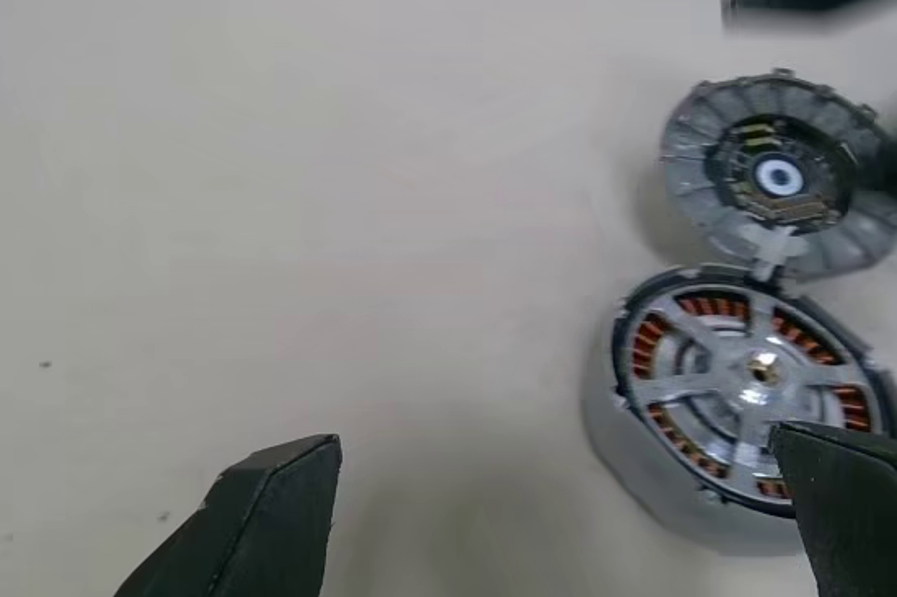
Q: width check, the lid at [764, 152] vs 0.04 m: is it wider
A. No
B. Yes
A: B
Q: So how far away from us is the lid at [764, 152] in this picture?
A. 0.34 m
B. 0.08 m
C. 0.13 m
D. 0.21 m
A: D
